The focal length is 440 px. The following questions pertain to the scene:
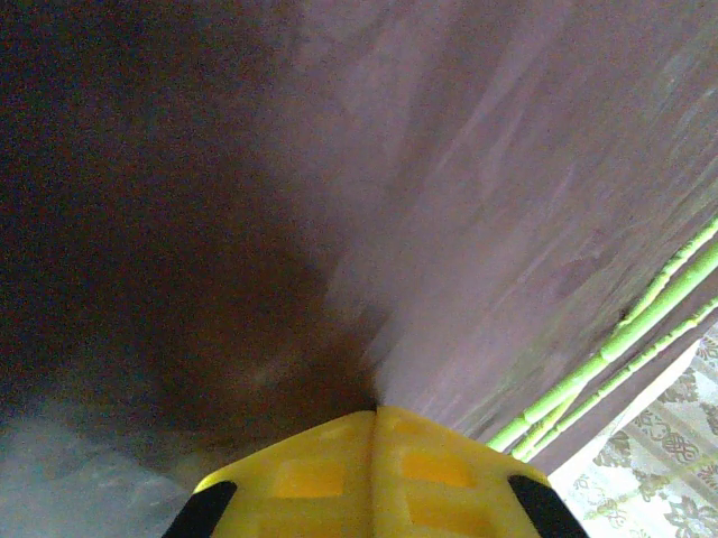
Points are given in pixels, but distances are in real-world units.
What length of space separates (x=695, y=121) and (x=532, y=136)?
2.71 inches

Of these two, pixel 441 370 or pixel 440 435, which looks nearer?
pixel 440 435

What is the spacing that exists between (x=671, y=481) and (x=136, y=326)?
823mm

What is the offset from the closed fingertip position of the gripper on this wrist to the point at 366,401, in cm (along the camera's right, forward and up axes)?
(-0.1, 0.0, 0.6)

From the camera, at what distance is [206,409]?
0.07m

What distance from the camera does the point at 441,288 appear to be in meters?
0.08

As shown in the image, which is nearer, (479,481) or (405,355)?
(479,481)

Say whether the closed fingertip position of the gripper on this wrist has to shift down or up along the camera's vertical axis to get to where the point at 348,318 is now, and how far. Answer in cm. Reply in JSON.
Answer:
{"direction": "up", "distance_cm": 2.6}

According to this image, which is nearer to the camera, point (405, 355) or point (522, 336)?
point (405, 355)

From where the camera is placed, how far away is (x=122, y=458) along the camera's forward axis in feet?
0.20

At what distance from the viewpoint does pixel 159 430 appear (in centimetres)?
6.3

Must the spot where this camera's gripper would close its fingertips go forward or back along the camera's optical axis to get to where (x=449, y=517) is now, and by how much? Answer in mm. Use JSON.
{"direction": "back", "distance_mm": 35}

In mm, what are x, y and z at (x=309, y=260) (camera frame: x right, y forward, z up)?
(-7, 58, 1)

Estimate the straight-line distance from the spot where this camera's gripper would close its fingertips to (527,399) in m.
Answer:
0.11

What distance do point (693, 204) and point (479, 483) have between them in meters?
0.14

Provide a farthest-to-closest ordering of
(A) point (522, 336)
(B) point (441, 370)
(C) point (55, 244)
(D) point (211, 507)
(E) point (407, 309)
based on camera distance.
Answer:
1. (A) point (522, 336)
2. (B) point (441, 370)
3. (E) point (407, 309)
4. (D) point (211, 507)
5. (C) point (55, 244)

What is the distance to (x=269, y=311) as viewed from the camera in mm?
60

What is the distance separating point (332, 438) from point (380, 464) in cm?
1.3

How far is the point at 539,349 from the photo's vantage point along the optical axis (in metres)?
0.14

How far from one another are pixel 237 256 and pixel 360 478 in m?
0.04

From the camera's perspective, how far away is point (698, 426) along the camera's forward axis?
2.103 ft

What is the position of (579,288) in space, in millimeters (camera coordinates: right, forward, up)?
(64, 129, -6)

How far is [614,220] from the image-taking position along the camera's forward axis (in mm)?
112

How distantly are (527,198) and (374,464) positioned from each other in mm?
52

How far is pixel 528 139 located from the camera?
67mm

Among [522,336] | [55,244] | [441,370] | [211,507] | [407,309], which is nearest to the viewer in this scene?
[55,244]

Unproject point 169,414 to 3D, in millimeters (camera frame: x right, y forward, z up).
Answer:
(-27, 61, -20)
